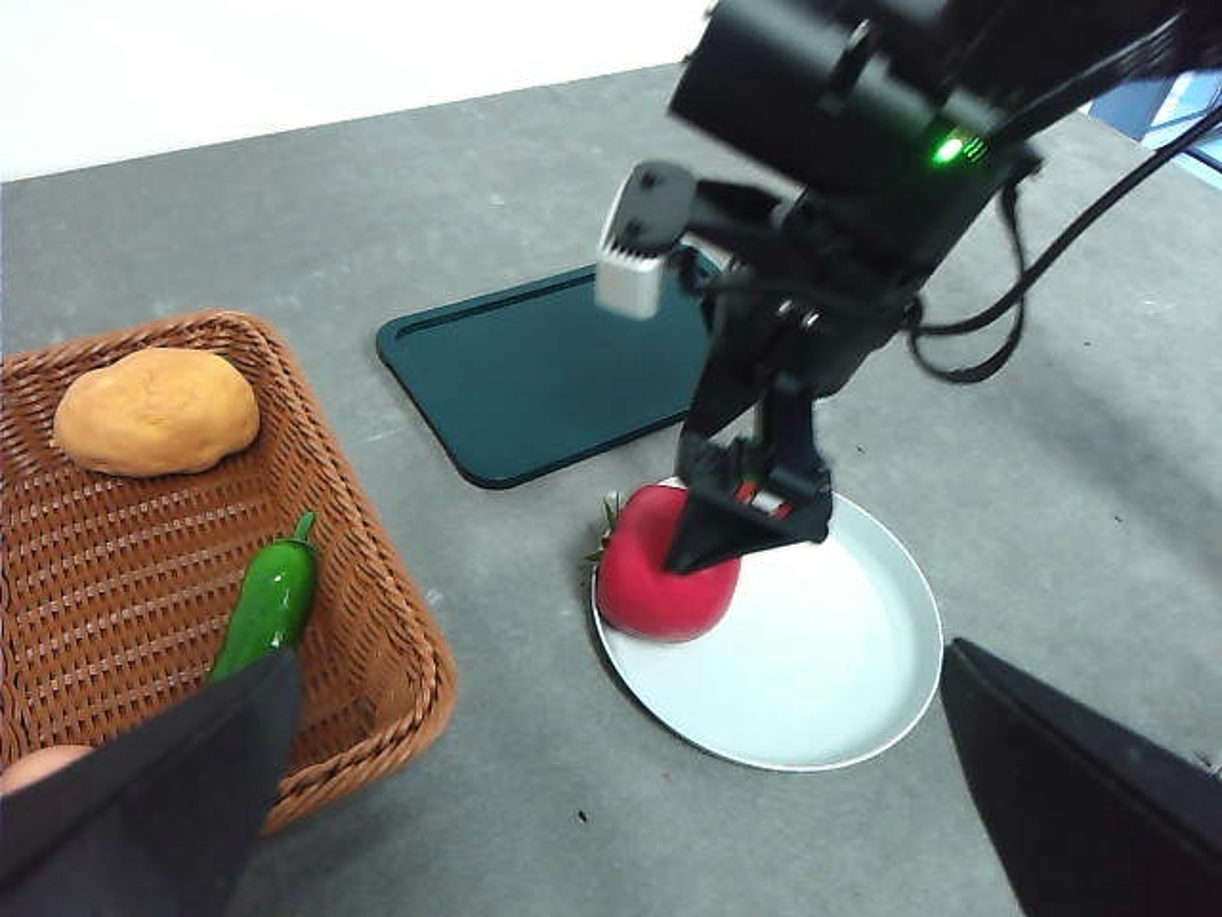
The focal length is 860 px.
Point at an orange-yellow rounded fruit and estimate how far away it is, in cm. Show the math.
Position in the image: (172, 409)
Opposite edges: (156, 348), (156, 474)
Size in pixels = 474 - 348 = 126 px
Physical size ≈ 6.5 cm
Distance = focal length · physical size / size in pixels = 860 · 6.5 / 126 = 44.4 cm
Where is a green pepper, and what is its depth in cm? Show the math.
Position in the image: (270, 619)
Opposite edges: (241, 590), (308, 613)
Size in pixels = √((308 - 241)² + (613 - 590)²) = 71 px
Physical size ≈ 3.1 cm
Distance = focal length · physical size / size in pixels = 860 · 3.1 / 71 = 37.5 cm
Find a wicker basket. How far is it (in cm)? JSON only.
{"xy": [125, 568], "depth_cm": 43.3}
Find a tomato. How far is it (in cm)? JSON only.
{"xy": [655, 602], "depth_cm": 41.4}
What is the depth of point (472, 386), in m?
0.563
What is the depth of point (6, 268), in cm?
58.8
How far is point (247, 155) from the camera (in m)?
0.720
